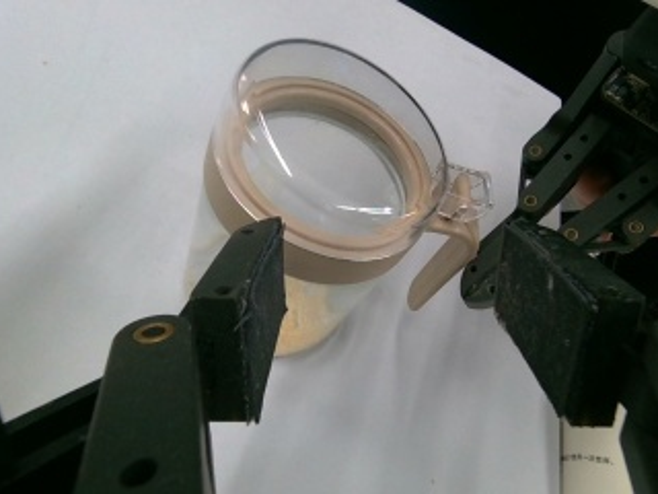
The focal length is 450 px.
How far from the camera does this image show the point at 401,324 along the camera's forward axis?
24.0 centimetres

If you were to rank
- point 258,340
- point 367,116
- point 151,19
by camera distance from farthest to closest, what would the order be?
1. point 151,19
2. point 367,116
3. point 258,340

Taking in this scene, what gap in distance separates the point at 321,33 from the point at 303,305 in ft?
0.860

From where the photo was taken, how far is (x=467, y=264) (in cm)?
18.4

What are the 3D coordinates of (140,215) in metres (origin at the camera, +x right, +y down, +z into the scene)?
(-0.091, -0.015, 0.220)

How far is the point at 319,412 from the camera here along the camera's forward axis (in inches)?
7.87

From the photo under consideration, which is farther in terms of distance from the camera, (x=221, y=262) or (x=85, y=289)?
(x=85, y=289)

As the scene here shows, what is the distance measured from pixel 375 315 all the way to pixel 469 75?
0.274 meters

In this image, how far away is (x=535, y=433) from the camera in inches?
9.14

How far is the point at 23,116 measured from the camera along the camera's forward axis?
22.6 cm

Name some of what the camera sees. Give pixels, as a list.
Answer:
- jar (323,194)

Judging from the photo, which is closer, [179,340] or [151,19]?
[179,340]

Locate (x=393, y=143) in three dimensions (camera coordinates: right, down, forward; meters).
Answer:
(0.024, -0.039, 0.166)

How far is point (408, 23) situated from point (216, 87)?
218mm

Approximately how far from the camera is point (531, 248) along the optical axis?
8.6 cm

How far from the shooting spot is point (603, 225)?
0.163 meters

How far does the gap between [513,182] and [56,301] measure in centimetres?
30.6

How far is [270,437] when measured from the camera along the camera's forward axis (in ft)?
0.614
